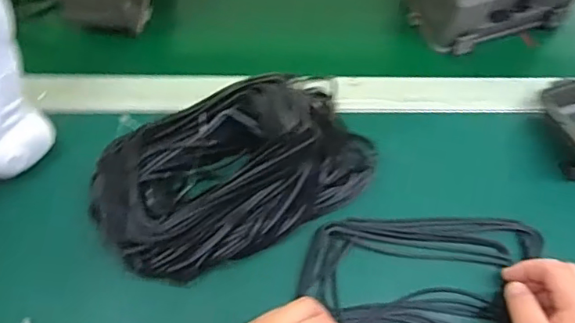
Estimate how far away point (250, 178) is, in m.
0.444
